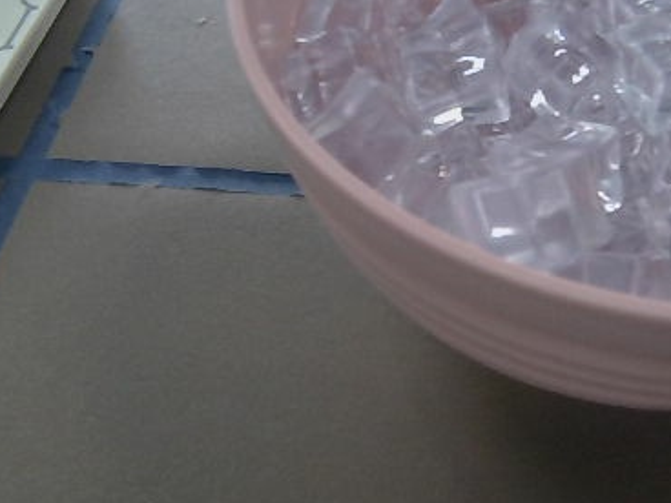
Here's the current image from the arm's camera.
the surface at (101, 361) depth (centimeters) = 24.4
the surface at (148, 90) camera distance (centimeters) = 31.2
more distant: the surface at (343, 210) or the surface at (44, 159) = surface at (44, 159)
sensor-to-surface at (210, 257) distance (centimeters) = 26.3
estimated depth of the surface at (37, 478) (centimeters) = 22.5
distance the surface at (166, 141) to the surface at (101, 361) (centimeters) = 8.6
